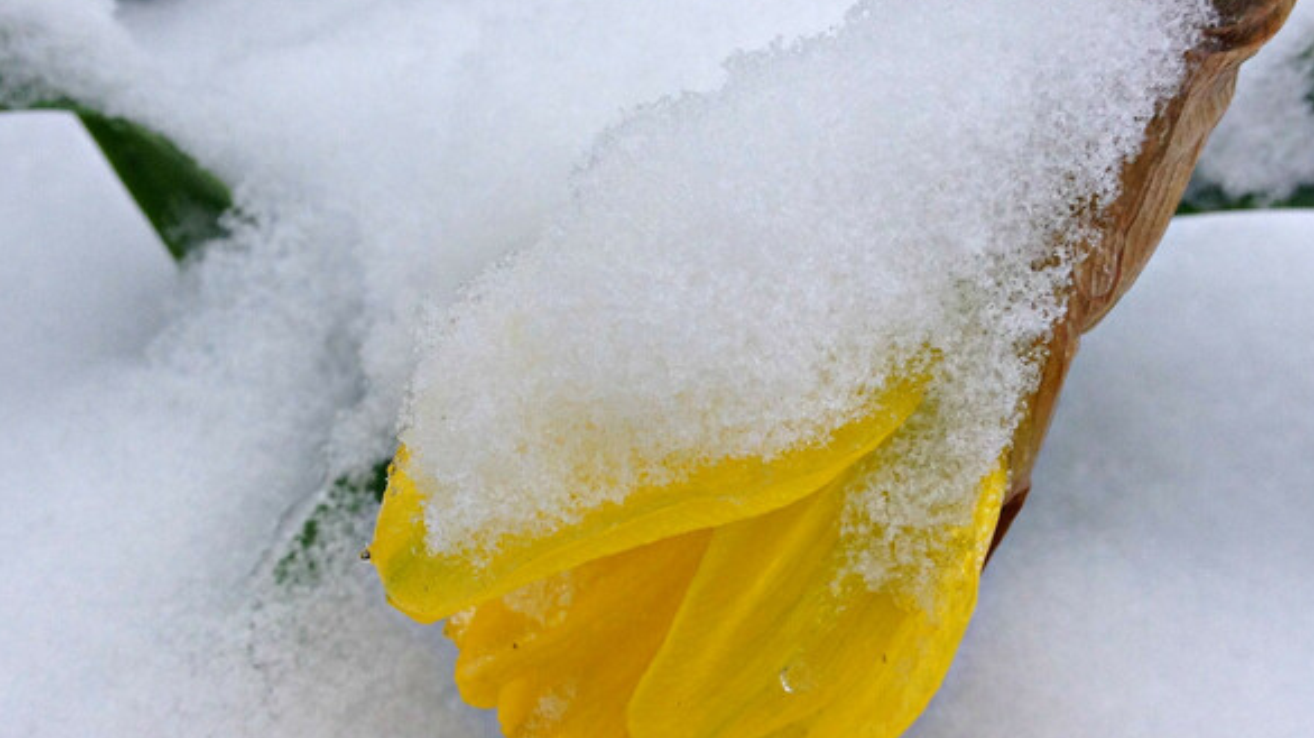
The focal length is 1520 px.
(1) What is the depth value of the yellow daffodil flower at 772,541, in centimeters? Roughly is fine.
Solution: That's 11 centimeters.
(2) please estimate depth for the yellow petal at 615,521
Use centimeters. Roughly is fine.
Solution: Close to 10 centimeters.
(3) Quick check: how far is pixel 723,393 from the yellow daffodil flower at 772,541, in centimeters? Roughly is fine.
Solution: Close to 1 centimeter.
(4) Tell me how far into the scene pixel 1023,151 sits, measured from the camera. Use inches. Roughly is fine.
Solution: 4 inches or so.
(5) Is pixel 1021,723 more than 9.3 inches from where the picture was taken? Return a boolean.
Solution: false
